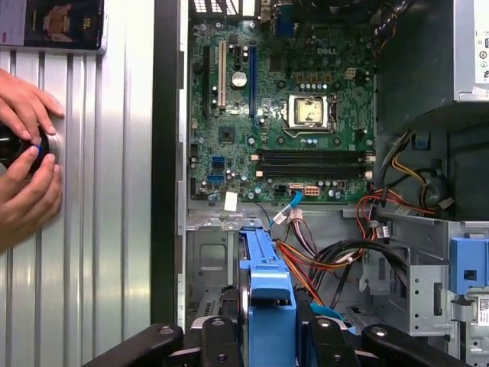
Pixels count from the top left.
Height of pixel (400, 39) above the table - 6 centimetres
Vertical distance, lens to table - 42 centimetres
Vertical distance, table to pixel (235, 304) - 28 centimetres
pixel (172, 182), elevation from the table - 17 centimetres
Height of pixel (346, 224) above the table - 0 centimetres
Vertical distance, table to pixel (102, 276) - 0 centimetres
